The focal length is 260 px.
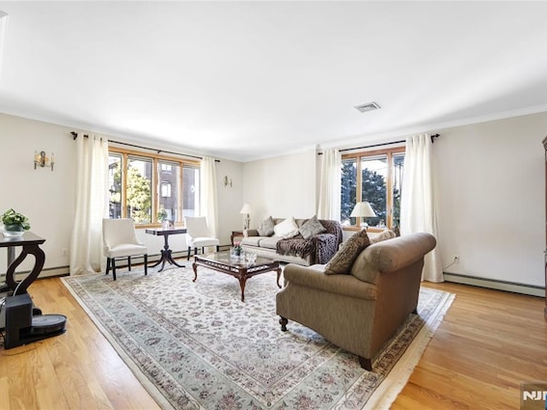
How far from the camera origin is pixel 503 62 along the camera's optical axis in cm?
245

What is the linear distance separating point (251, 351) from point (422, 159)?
12.9ft

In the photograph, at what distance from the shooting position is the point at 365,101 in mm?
3383

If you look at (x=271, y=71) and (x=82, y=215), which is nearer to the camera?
(x=271, y=71)

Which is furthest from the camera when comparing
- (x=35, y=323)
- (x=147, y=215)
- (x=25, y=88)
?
(x=147, y=215)

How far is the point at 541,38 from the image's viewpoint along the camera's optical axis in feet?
6.85

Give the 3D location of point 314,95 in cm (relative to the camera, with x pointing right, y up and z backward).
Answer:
(49, 134, -321)

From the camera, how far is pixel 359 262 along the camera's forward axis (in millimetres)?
1886

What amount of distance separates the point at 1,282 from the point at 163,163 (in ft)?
10.6

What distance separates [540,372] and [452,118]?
336cm

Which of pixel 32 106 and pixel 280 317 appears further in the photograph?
pixel 32 106

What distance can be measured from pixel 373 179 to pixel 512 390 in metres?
3.82

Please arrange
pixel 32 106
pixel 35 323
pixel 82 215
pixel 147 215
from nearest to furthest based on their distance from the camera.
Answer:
pixel 35 323
pixel 32 106
pixel 82 215
pixel 147 215

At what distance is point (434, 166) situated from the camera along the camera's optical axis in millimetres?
4271

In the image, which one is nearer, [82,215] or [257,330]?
[257,330]

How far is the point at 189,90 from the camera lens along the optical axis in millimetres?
3074

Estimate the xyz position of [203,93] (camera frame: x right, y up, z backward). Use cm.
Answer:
(-84, 134, -315)

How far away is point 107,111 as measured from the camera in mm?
3742

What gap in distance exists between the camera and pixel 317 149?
18.6 feet

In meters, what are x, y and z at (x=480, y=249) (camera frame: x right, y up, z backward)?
(3.08, -0.66, -3.91)

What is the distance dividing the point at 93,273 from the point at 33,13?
3.72m

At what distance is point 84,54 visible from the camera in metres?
2.36

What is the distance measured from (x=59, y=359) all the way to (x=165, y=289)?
1590 mm
